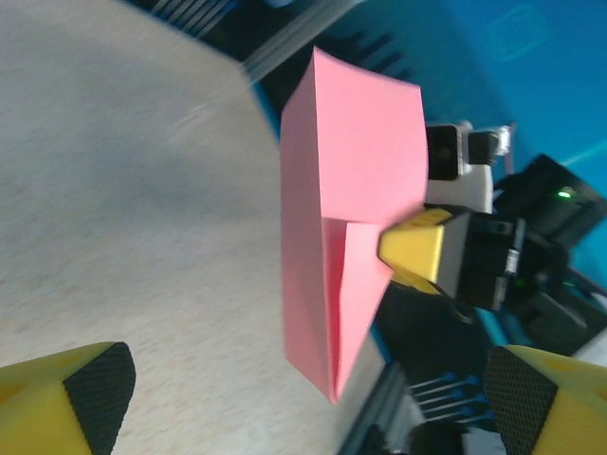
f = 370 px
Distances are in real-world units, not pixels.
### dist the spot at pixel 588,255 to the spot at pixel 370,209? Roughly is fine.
52 cm

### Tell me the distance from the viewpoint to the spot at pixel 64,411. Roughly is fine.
7 cm

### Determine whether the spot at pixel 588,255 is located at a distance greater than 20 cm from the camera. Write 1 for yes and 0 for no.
1

